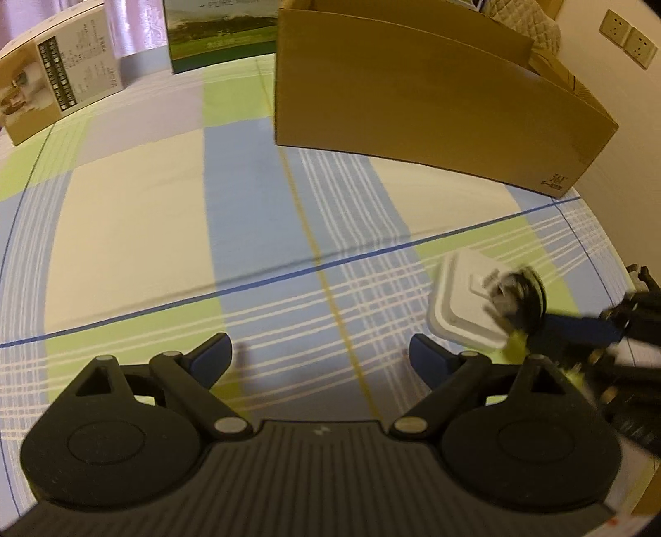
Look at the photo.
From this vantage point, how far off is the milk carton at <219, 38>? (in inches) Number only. 11.7
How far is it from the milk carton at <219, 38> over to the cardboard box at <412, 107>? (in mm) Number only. 272
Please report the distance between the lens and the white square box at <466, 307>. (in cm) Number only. 18.1
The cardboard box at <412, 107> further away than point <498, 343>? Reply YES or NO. YES.
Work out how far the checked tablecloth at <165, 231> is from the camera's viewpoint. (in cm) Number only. 20.4
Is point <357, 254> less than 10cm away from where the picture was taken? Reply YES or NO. NO.
